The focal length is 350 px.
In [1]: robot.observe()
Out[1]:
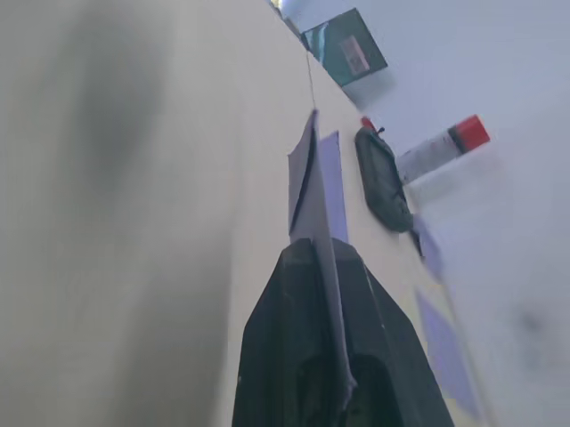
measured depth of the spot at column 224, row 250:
0.212 m.
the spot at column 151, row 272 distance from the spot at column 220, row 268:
0.046 m.
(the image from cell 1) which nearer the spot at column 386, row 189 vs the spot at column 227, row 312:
The spot at column 227, row 312.
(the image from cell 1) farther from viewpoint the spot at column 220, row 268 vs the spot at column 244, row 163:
The spot at column 244, row 163.
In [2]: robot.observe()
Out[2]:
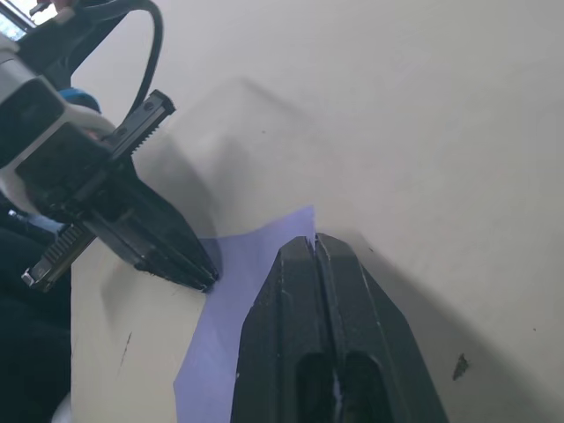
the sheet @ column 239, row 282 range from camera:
0.139 m.
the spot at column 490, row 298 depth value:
0.093 m.
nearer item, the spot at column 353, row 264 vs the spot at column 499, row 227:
The spot at column 353, row 264.
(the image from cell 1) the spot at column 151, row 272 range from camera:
0.164 m.
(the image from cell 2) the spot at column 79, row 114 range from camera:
0.164 m.
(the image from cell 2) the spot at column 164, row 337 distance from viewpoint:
0.153 m.
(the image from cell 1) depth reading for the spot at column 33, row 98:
0.158 m.
